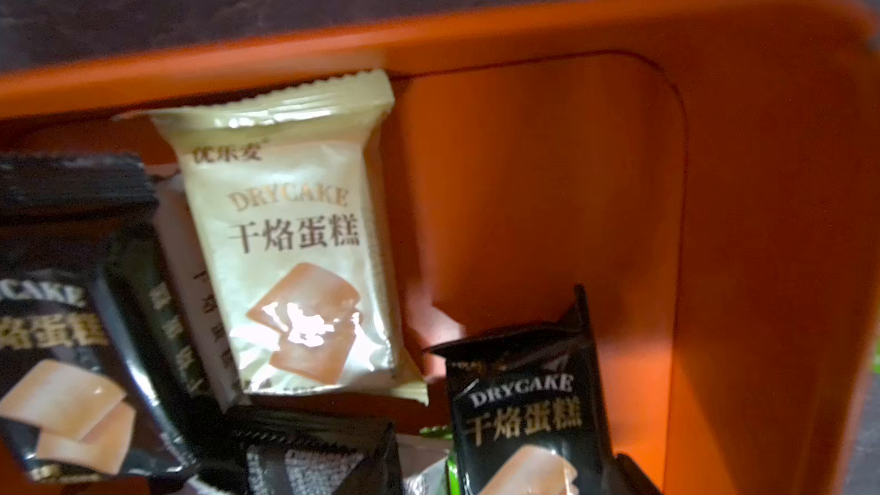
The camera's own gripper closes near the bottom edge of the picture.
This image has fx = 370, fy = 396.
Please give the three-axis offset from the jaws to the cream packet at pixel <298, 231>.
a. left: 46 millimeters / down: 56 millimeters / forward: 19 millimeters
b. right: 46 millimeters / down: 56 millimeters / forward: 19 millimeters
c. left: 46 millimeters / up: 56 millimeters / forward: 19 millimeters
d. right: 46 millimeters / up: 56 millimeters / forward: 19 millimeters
c
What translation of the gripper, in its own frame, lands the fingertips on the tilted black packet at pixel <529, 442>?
Right: 10 millimeters / up: 6 millimeters / forward: 6 millimeters.
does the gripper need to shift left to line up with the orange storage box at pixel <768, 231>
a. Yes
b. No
b
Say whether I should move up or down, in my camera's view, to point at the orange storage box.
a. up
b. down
a
